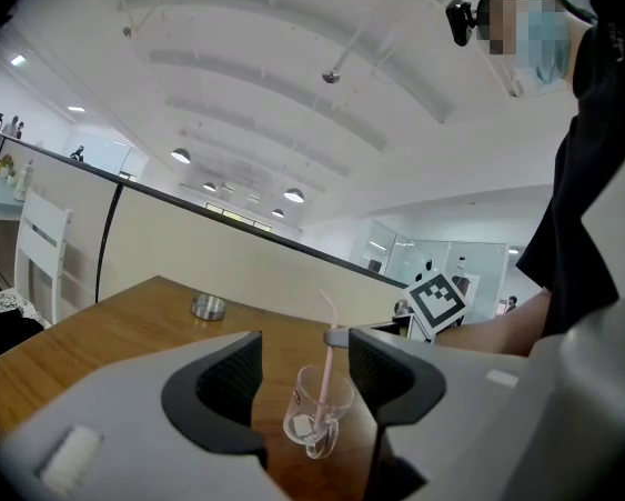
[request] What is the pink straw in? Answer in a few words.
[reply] In the clear cup
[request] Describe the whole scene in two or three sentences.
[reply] A gripper with black jaws reaches over a brown wooden table, where there is a clear cup with a pink straw and a small round metal container. A person in dark clothing and a face mask is at the right, near a black-and-white square marker. Behind the table are a low partition, a white chair and a large white room with lights hanging from the ceiling.
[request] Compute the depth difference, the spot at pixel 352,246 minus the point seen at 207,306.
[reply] 3.442 m
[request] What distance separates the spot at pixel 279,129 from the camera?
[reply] 3.435 m
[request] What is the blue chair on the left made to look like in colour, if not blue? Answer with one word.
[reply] White
